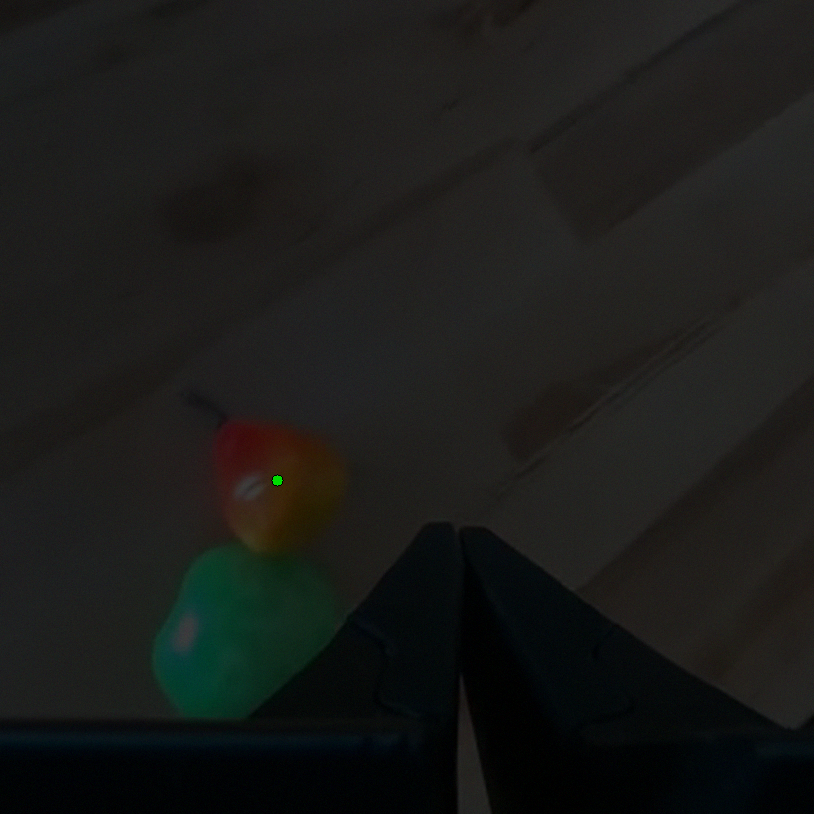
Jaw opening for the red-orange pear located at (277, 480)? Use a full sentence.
The red-orange pear located at (277, 480) measures 32 mm across.

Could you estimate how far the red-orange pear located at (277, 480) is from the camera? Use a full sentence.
The red-orange pear located at (277, 480) is at a depth of 182 mm.

